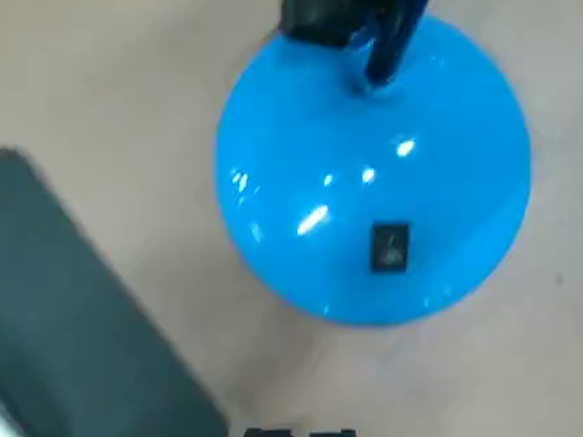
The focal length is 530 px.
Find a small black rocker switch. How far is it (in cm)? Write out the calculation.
Position in the image: (391, 248)
Endpoints: (388, 272), (390, 224)
Size in the image = sqrt((390 - 388)^2 + (272 - 224)^2) = 48 px
Actual size: about 1.8 cm
Depth = focal length * actual size / size in the image = 530 * 1.8 / 48 = 19.9 cm
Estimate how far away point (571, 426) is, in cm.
23.8
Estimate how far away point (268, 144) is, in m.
0.21
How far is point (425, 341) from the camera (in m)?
0.23
